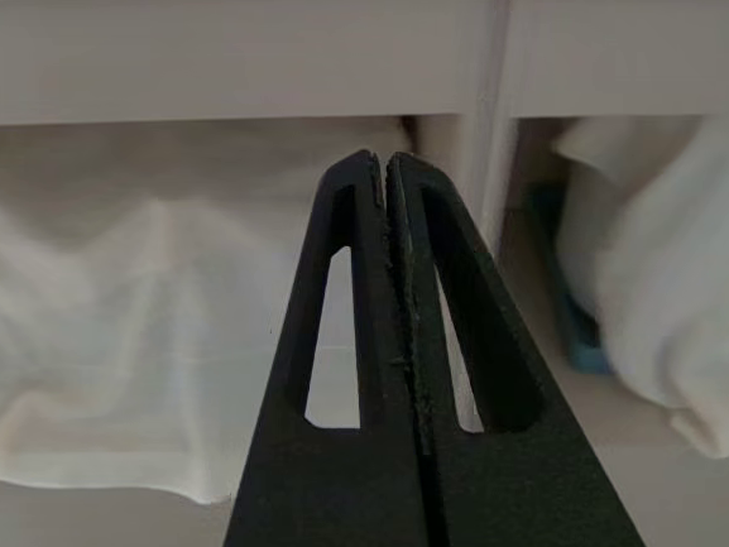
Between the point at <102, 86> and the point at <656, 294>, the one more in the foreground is the point at <102, 86>.
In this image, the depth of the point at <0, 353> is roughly 77.9 cm.
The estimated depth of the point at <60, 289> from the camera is 73.4 cm.
